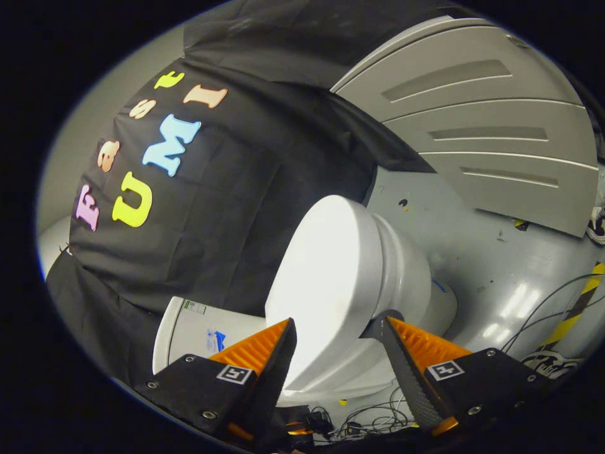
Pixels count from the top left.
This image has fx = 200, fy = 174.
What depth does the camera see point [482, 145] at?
215 millimeters
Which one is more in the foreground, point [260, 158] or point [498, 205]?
point [498, 205]
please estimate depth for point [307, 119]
1072 millimeters
